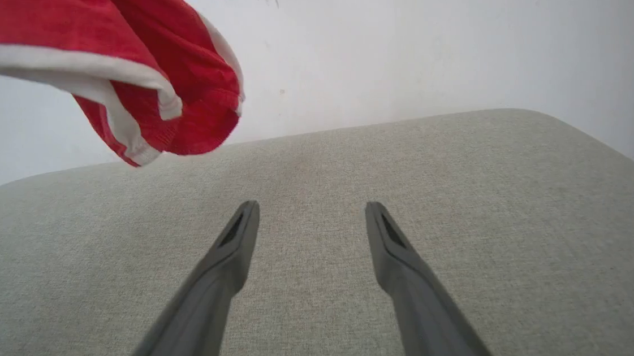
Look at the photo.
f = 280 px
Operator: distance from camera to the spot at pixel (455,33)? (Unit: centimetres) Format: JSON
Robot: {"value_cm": 49.7}
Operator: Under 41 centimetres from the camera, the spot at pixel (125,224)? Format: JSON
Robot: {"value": true}
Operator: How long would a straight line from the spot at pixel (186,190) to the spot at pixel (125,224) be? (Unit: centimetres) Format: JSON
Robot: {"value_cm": 7.3}
